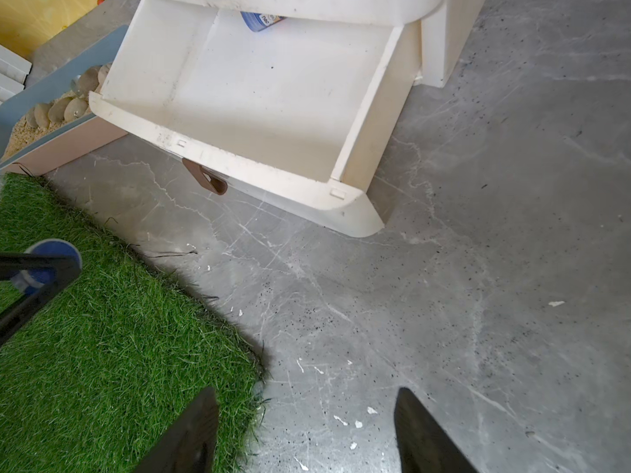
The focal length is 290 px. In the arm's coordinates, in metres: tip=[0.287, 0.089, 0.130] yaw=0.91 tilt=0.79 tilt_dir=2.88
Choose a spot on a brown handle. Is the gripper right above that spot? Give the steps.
Brown handle: at (211, 183)
Going straight down, the gripper lands at: (364, 355)
Gap right in the image ≈ -0.119 m
Gap up in the image ≈ 0.127 m
Image right, in the arm's axes = (cos(yaw), sin(yaw)) = (cos(0.91), sin(0.91)) = (0.614, 0.790)
Image up, in the arm's axes = (-sin(yaw), cos(yaw)) = (-0.790, 0.614)
Move = gap right × image right + gap up × image up = -0.119 × (0.614, 0.790) + 0.127 × (-0.790, 0.614) = (-0.173, -0.016) m
Target = tip + move = (0.287, 0.089) + (-0.173, -0.016) = (0.114, 0.073) m
Distance to move = √((-0.173)² + (-0.016)²) = 0.174 m
Lined up (within 0.02 m)? 0.174 ≥ 0.02, so no
